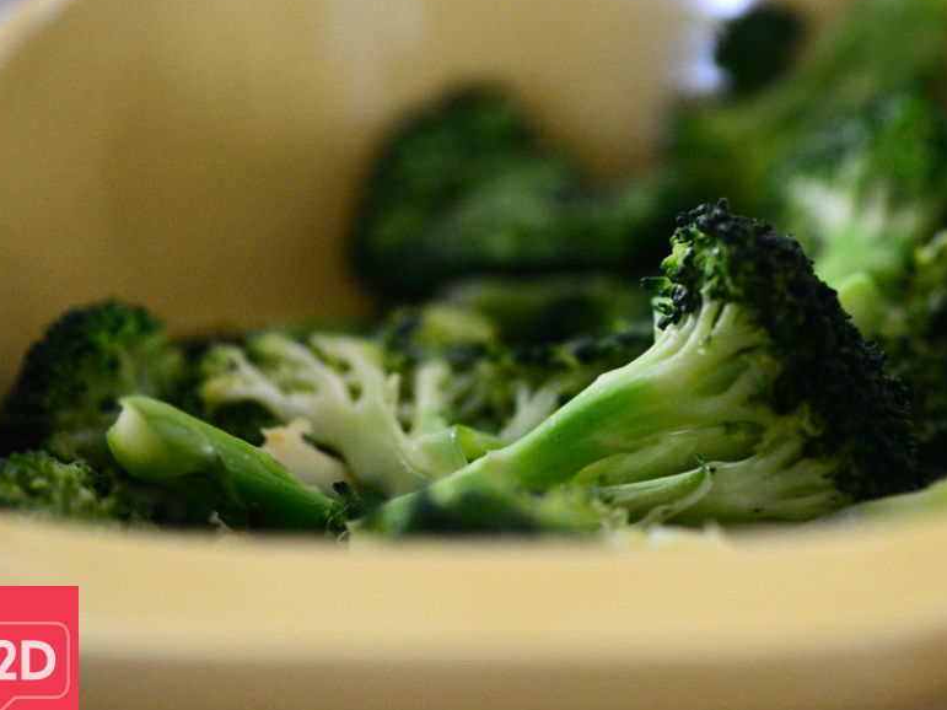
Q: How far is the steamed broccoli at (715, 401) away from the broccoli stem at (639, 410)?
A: 0.9 cm.
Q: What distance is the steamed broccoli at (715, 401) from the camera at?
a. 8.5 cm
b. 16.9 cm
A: b
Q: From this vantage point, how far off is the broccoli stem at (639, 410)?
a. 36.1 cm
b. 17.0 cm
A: b
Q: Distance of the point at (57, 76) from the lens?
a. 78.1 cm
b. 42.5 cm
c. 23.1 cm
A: c
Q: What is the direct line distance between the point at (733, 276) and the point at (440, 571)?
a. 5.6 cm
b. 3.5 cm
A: a
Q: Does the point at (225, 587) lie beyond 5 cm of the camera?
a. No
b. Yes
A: b
